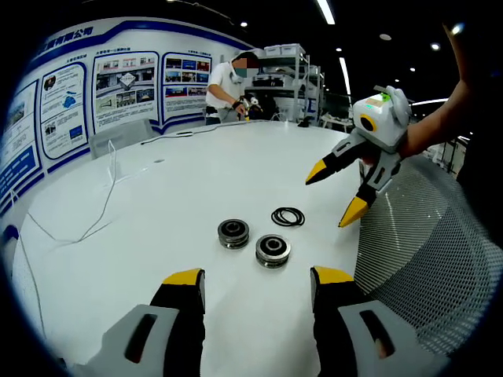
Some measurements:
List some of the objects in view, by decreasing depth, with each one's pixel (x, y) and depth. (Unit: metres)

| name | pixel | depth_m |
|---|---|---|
| white storage bin | [311, 91] | 3.038 |
| white storage bin | [285, 105] | 2.629 |
| white storage bin | [288, 81] | 2.185 |
| white storage bin | [275, 50] | 1.934 |
| metal pulley wheel | [232, 233] | 0.206 |
| metal pulley wheel | [273, 250] | 0.181 |

